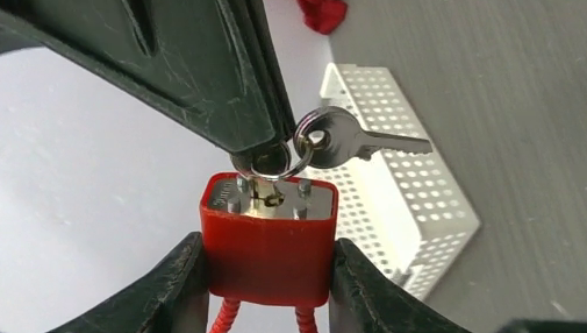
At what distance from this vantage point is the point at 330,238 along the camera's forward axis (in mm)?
122

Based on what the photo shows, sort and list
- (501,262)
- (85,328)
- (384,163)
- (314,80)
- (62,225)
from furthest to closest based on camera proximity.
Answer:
(314,80), (62,225), (384,163), (501,262), (85,328)

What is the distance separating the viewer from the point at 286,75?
88.5cm

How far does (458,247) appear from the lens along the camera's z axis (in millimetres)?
559

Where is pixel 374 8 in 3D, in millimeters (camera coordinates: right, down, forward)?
(113, -219, 717)

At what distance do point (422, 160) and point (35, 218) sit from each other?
0.53 meters

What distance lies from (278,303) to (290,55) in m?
0.81

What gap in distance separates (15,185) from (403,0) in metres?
0.59

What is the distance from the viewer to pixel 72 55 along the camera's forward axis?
11.6 centimetres

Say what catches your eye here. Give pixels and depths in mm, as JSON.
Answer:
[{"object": "red padlock", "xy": [269, 242], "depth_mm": 121}]

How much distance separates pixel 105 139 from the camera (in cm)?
75.9

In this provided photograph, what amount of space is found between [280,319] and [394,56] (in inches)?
15.85

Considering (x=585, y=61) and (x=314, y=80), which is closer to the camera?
(x=585, y=61)

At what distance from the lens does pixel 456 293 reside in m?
0.59

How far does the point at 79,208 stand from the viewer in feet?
2.34

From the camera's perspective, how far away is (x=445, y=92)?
22.70 inches

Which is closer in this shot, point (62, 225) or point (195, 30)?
point (195, 30)

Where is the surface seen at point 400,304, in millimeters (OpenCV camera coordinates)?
(19, 25, 91)
